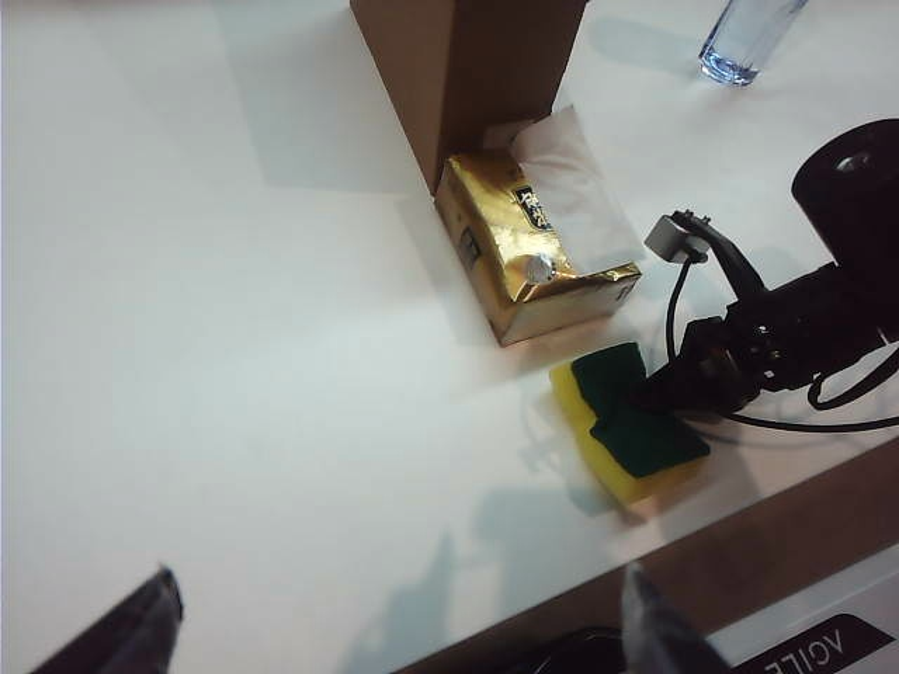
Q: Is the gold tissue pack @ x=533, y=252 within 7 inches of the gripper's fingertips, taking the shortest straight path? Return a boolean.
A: false
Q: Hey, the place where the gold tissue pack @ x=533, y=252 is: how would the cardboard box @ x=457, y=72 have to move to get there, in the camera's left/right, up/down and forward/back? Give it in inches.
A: 2.0 inches right; 4.5 inches down; 0.7 inches forward
